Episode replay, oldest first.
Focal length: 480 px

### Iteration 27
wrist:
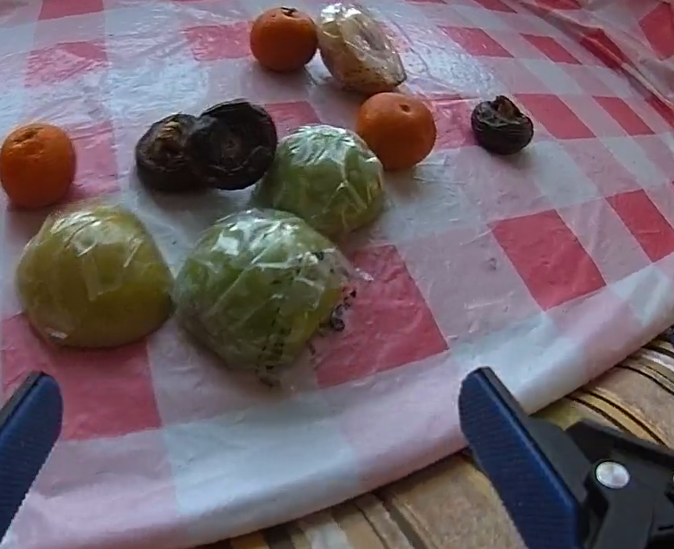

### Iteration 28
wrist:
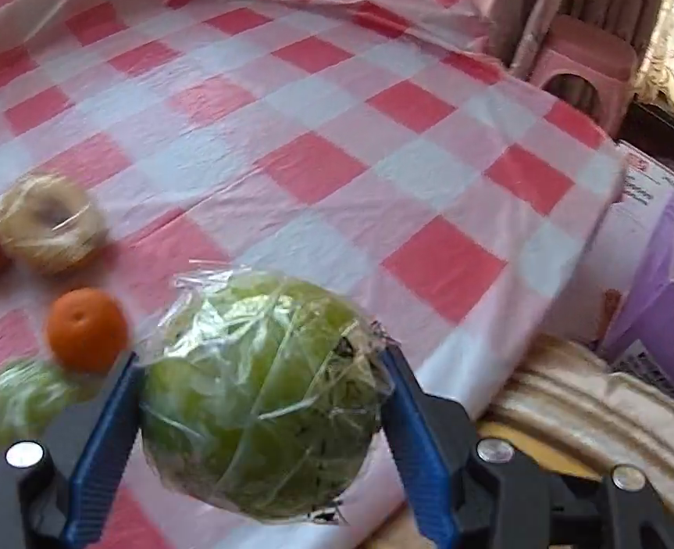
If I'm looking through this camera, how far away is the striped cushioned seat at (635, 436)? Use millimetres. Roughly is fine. 201 millimetres
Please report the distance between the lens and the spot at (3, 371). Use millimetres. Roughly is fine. 175 millimetres
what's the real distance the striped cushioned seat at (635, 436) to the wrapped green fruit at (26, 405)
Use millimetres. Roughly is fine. 284 millimetres
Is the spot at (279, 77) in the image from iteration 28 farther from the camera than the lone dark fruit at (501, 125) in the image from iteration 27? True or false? true
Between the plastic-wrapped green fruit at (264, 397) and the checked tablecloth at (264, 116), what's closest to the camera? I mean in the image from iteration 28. the plastic-wrapped green fruit
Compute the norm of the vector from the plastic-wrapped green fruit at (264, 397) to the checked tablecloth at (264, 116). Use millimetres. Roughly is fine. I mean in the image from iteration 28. 293 millimetres
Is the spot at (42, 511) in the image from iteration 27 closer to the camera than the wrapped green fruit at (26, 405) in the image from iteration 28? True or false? true
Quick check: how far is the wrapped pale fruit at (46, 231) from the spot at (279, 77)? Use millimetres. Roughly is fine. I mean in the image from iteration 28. 236 millimetres
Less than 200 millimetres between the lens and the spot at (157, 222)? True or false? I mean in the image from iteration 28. false
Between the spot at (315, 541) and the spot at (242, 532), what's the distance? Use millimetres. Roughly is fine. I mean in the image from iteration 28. 30 millimetres
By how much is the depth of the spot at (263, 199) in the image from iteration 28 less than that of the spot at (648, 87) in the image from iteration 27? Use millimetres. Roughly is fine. 133 millimetres
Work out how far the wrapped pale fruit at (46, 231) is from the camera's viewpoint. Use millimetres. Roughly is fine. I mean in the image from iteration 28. 218 millimetres
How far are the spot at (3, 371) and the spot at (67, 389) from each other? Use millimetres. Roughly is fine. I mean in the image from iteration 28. 33 millimetres
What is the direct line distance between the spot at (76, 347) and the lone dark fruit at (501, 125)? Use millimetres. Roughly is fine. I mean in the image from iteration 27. 252 millimetres
